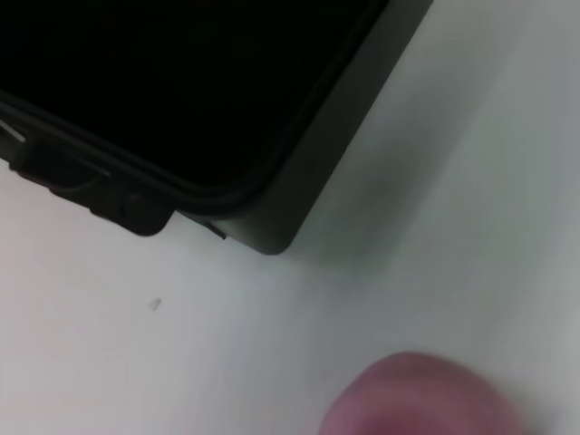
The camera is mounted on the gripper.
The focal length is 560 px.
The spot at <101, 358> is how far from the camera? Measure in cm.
23.1 cm
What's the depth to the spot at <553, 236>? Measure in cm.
22.0 cm
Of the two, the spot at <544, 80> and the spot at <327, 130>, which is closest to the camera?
the spot at <327, 130>
